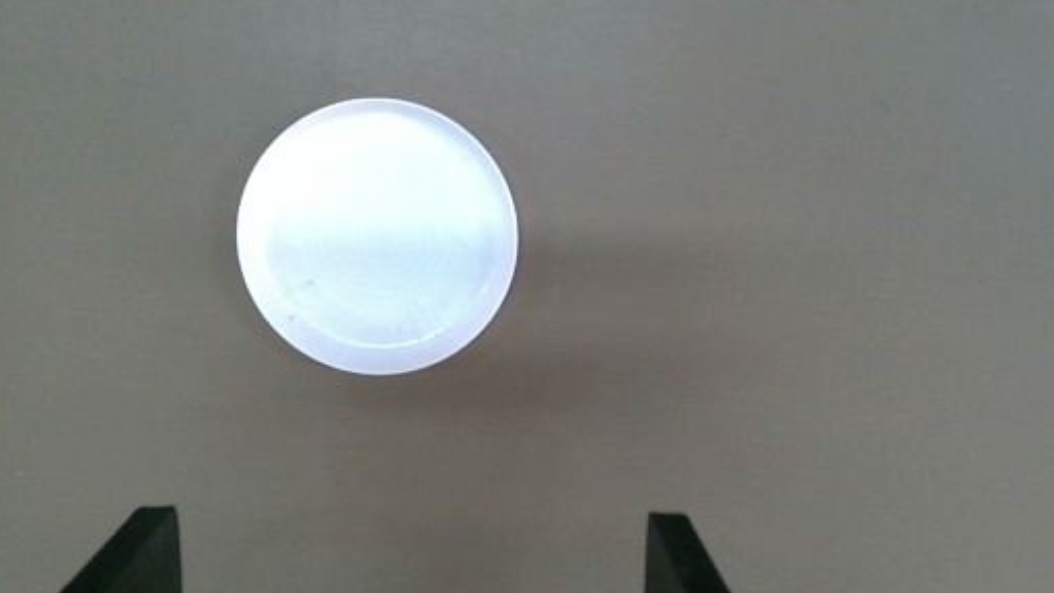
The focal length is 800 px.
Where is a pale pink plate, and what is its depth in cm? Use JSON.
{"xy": [379, 233], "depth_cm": 53.3}
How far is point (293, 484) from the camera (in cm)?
56.8
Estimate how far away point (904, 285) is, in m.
0.55
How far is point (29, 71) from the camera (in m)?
0.52
